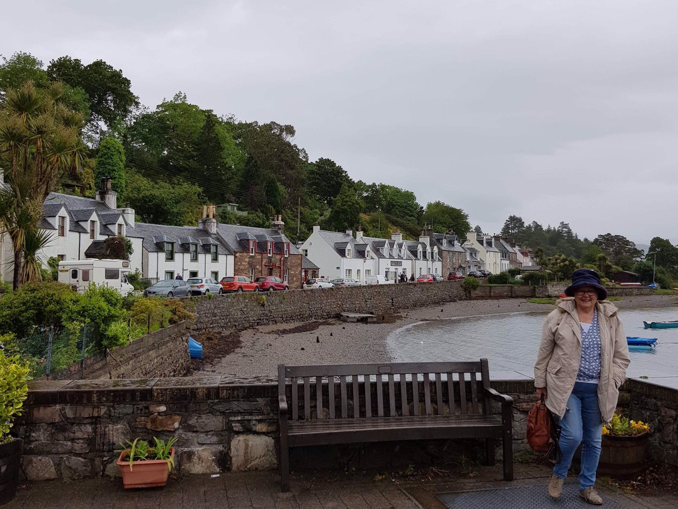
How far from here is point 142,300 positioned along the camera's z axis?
18.4 meters

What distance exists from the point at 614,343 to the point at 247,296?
107ft

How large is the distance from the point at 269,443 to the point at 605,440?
3.24 m

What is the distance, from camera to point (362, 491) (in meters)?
4.73

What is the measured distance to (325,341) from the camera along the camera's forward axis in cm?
3150

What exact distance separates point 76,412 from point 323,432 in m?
2.32

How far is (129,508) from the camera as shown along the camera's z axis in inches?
168

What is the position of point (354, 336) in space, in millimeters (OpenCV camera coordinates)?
(1022, 5346, 34594)

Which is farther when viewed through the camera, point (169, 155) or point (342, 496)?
point (169, 155)

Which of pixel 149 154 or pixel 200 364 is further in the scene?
pixel 149 154

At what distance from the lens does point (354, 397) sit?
5234 mm

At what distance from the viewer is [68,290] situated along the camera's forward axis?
34.0ft

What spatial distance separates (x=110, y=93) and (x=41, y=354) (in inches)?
2689

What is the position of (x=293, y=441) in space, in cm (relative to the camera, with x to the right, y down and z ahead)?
(-40, 165, 469)

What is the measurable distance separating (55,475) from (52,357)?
4.04m

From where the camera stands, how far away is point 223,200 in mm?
73991

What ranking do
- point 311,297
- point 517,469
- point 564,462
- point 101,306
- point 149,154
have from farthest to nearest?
point 149,154, point 311,297, point 101,306, point 517,469, point 564,462

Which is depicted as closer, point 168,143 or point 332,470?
point 332,470

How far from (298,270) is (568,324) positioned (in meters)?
53.8

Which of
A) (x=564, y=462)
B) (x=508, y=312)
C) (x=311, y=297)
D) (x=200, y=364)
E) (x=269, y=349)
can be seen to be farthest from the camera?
(x=508, y=312)

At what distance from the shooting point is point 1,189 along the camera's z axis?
10894 mm

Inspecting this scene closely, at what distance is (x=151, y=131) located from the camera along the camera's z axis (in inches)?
2960

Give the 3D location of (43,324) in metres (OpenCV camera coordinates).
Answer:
(-5.26, 1.25, 9.47)
